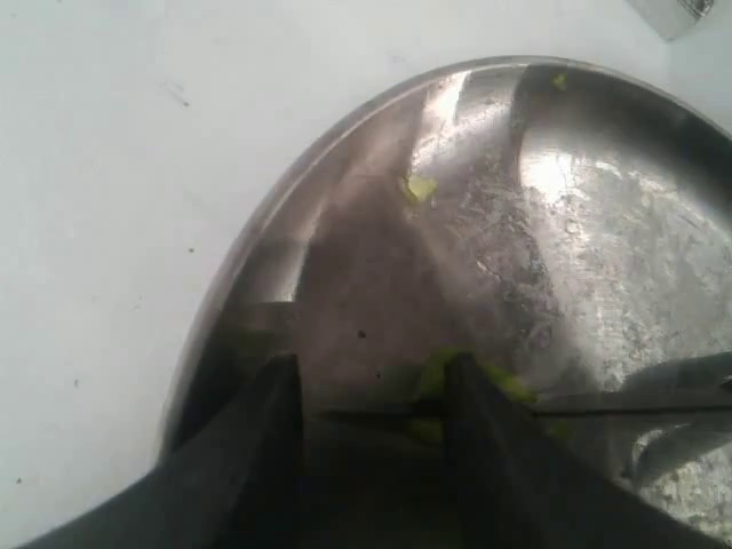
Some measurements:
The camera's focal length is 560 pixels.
Find the left/right offset of the plate at column 594, row 206 relative to the tips of the gripper. -> Just about 6.3 cm right.
Along the tool's up/down axis, how far is the plate at column 594, row 206 from the gripper's pointing line? -> About 2.7 cm up.
What's the forward offset of the plate at column 594, row 206 from the fingertips along the tool axis? -> It's 5.2 cm.
